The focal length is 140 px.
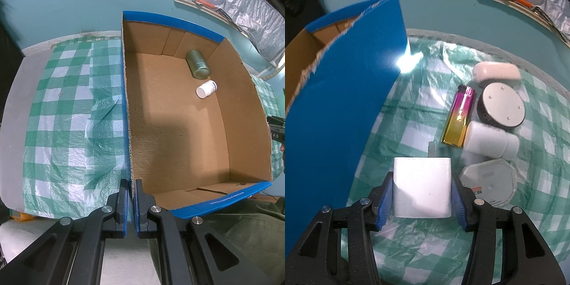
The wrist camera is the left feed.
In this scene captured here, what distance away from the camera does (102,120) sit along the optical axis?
21.6 centimetres

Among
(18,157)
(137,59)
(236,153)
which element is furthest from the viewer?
(137,59)

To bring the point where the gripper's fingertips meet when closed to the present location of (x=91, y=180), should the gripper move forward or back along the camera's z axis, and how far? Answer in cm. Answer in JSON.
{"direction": "forward", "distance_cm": 6.7}

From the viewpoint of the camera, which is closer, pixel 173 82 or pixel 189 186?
pixel 189 186

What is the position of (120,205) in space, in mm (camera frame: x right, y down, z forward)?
(-14, 42, 82)

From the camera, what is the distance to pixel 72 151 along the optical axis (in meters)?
0.198

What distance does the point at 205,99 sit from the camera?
263mm

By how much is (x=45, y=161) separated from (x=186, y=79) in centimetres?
32.6

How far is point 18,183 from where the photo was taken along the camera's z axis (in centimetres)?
16.4

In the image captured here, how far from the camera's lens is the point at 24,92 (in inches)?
7.73

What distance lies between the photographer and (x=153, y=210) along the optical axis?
7.6 cm

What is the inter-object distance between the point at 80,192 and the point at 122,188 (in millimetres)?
126

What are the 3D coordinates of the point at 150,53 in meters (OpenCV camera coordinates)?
(0.024, -0.205, 0.260)

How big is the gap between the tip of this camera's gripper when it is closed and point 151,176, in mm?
90

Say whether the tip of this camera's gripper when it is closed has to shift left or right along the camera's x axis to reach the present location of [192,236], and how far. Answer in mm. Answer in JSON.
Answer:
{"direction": "right", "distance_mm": 43}

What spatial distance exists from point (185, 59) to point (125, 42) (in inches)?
5.93

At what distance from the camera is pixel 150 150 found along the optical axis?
0.725ft

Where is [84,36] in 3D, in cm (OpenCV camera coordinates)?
(-14.1, -28.0, 24.5)

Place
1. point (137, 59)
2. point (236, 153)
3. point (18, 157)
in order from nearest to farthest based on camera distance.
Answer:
1. point (18, 157)
2. point (236, 153)
3. point (137, 59)

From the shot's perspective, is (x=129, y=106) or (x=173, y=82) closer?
(x=129, y=106)

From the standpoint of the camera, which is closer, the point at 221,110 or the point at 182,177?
the point at 182,177

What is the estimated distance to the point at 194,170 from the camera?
0.229 m

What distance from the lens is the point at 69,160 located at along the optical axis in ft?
0.637

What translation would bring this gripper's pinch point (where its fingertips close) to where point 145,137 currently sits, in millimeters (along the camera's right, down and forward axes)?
(17, -47, 95)

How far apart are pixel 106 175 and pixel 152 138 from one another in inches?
3.85

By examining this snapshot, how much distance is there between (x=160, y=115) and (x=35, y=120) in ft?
0.778

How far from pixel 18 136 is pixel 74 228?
9.69 inches
